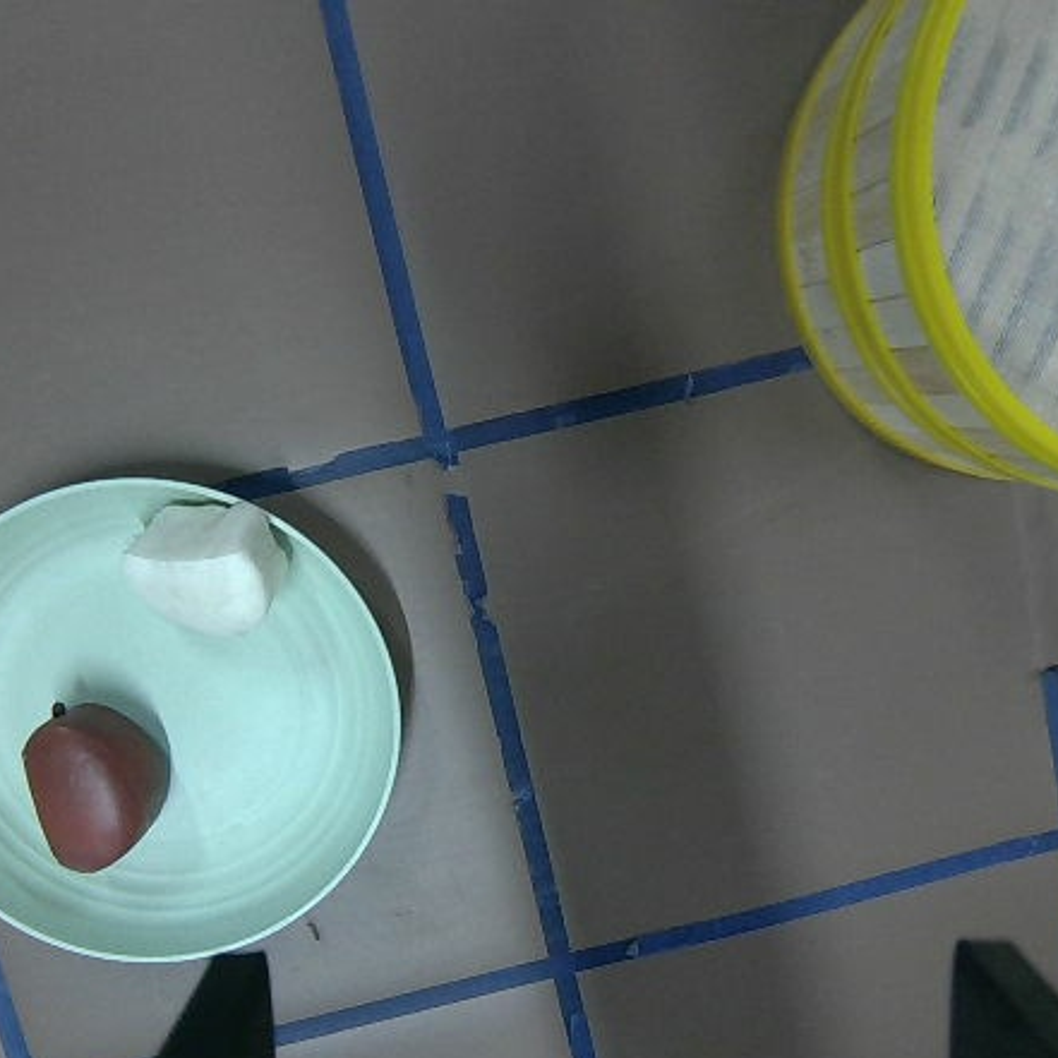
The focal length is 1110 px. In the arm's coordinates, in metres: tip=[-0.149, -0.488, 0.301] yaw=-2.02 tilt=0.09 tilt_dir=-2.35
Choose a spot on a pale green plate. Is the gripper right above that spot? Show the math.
Pale green plate: pixel (274, 718)
Going straight down, the gripper lands at: (486, 611)
Error right in the image ≈ -0.090 m
Error up in the image ≈ -0.042 m
Image right, in the arm's axes = (cos(yaw), sin(yaw)) = (cos(-2.02), sin(-2.02)) = (-0.434, -0.901)
Image up, in the arm's axes = (-sin(yaw), cos(yaw)) = (0.901, -0.434)
Move = error right × image right + error up × image up = -0.090 × (-0.434, -0.901) + (-0.042) × (0.901, -0.434) = (0.001, 0.099) m
Target = tip + move = (-0.149, -0.488) + (0.001, 0.099) = (-0.148, -0.389) m
Length of the move = √(0.001² + 0.099²) = 0.099 m
Lined up (within 0.02 m)? 0.099 ≥ 0.02, so no
